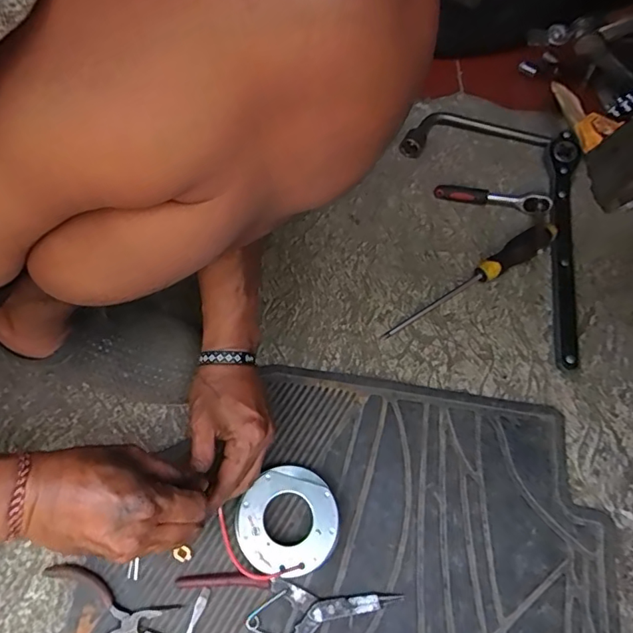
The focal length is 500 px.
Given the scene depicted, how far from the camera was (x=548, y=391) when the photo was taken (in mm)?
555

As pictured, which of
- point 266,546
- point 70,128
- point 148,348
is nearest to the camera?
point 70,128

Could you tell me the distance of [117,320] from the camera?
49.6 cm

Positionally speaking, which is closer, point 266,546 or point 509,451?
point 266,546

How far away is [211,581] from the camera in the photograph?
44.3 centimetres

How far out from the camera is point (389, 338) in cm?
57.8

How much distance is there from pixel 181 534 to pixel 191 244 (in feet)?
0.73

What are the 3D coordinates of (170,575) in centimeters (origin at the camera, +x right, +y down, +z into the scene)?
(-13.1, 23.2, 44.9)

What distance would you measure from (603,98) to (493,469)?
0.61 meters

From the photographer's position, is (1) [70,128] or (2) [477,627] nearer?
(1) [70,128]

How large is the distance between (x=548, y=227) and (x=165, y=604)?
578mm

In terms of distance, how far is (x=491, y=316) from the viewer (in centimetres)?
59.9

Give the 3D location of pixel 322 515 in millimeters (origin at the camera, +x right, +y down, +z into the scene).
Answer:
(5, 179, 455)

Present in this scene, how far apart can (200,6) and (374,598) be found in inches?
18.11

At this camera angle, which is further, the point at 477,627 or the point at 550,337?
the point at 550,337

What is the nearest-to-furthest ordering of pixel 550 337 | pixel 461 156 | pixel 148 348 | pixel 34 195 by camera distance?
pixel 34 195 < pixel 148 348 < pixel 550 337 < pixel 461 156

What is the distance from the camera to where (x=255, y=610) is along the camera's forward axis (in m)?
0.44

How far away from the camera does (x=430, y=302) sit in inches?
23.94

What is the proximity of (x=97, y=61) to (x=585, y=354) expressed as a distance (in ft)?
1.87

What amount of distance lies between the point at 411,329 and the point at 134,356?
1.005 feet

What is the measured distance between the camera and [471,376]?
1.835 feet

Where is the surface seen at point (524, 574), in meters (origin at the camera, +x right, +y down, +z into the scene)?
(0.188, 0.233, 0.466)

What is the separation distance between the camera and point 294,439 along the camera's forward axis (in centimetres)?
51.8
